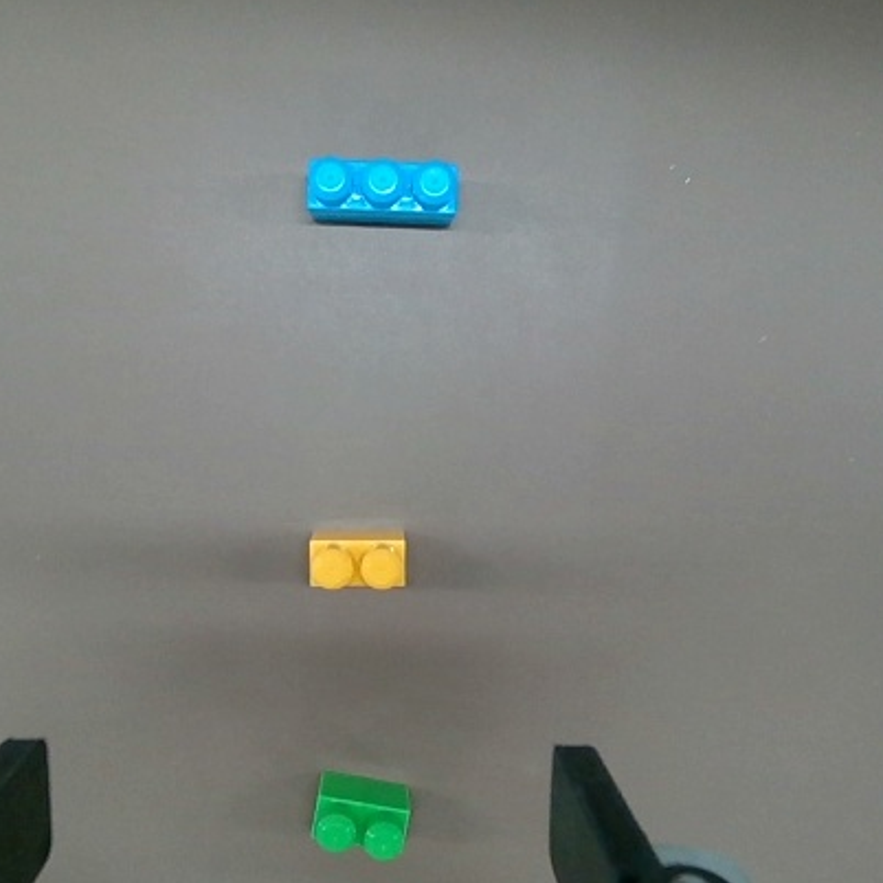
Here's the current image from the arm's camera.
Scanning the photo bottom row first and moving up, which gets encountered later, the blue brick near (348, 189) or the yellow block near (343, 556)?
the blue brick

If the robot collected items in top-down order as shown in the photo, which of the green brick near (363, 813) or the yellow block near (343, 556) would be collected later?
the green brick

A graduated filter darkens the photo progressively toward its top edge. Which of the green brick near (363, 813) or the blue brick near (348, 189) gets darkened more?
the blue brick

